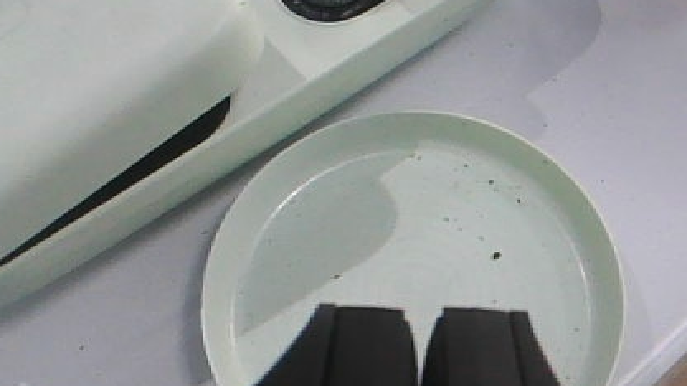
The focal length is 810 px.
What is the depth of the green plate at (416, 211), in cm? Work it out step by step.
Physical size: about 18.5 cm
Edge pixels: (209, 253), (619, 266)
Size in the image = sqrt((619 - 209)^2 + (266 - 253)^2) = 410 px
Depth = focal length * physical size / size in the image = 810 * 18.5 / 410 = 36.5 cm
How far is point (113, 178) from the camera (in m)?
0.318
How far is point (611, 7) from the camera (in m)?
0.471
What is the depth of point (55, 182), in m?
0.300
